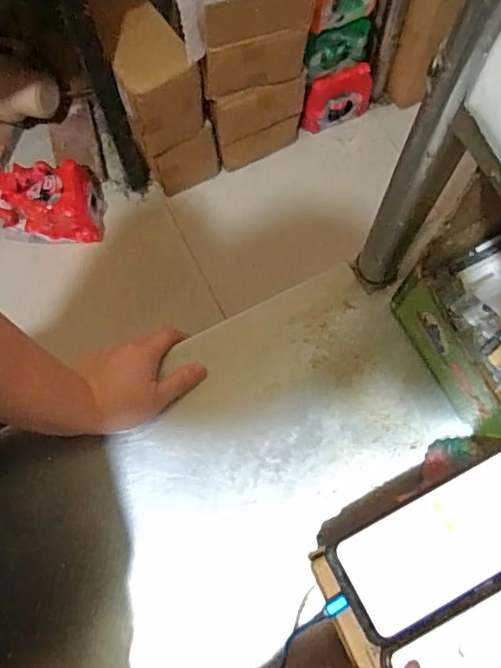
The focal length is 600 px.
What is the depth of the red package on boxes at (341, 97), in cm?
146.4
